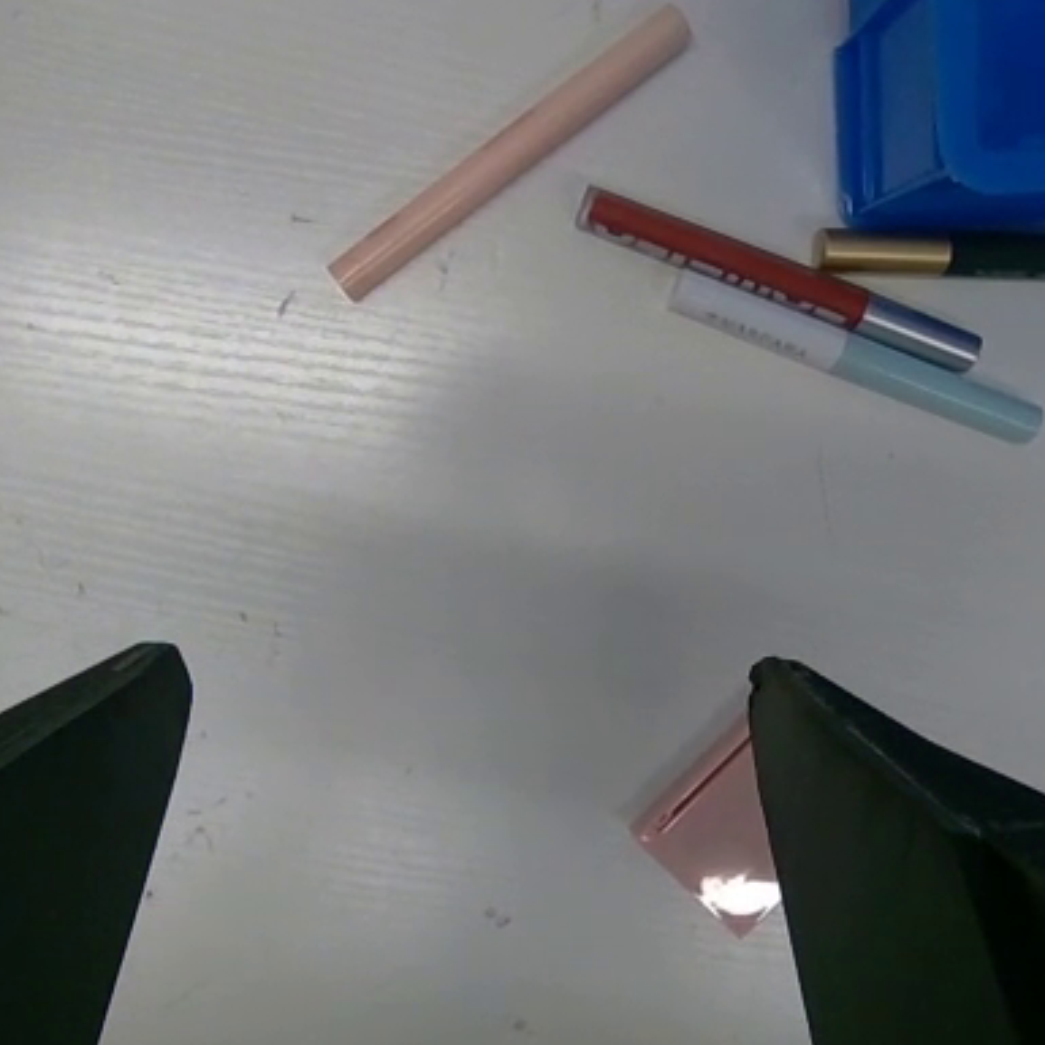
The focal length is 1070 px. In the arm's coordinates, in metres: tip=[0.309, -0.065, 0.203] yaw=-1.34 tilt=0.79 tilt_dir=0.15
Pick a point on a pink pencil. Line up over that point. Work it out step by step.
Pink pencil: at (658, 42)
Spot straight below the gripper: (444, 552)
Error right in the picture: about 0.064 m
Error up in the picture: about 0.154 m
Picture right, in the arm's axes = (cos(yaw), sin(yaw)) = (cos(-1.34), sin(-1.34)) = (0.229, -0.973)
Picture up, in the arm's axes = (-sin(yaw), cos(yaw)) = (0.973, 0.229)
Move = error right * picture right + error up * picture up = 0.064 * (0.229, -0.973) + 0.154 * (0.973, 0.229) = (0.164, -0.027) m
Target = tip + move = (0.309, -0.065) + (0.164, -0.027) = (0.473, -0.092) m
Distance to move = sqrt(0.164^2 + (-0.027)^2) = 0.166 m
Lined up already (within 0.02 m)? 0.166 >= 0.02, so no
